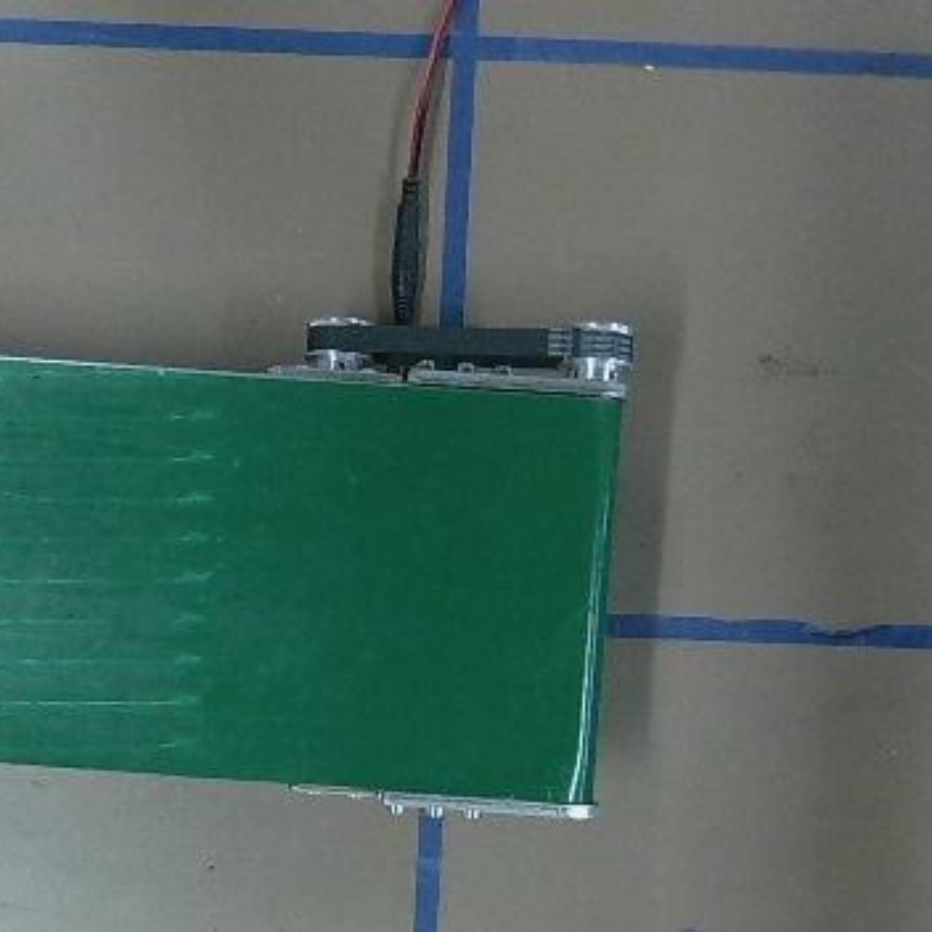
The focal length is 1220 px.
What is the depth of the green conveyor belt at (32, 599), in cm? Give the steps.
True span ~ 14.4 cm
Edges: (22, 760), (48, 364)
Span in pixels = sqrt((48 - 22)**2 + (760 - 364)**2) = 397 px
Depth = focal length * true span / span in pixels = 1220 * 14.4 / 397 = 44.3 cm
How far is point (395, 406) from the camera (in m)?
0.443
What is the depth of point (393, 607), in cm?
44.7
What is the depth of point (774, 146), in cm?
51.0
